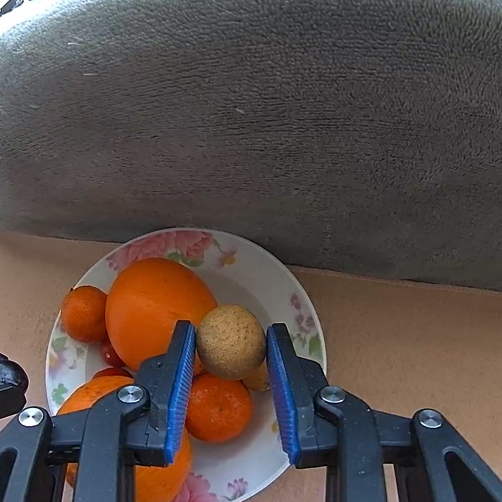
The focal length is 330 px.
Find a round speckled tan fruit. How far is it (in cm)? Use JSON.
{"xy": [229, 339], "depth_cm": 11.4}
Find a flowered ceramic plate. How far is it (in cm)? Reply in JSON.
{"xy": [241, 274], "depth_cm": 20.0}
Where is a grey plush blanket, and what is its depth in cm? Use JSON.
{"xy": [380, 105], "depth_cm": 8.4}
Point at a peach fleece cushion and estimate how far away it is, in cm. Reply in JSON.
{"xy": [487, 358], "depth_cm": 15.1}
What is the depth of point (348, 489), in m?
0.046
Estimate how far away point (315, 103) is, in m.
0.091
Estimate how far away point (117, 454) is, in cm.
5.7
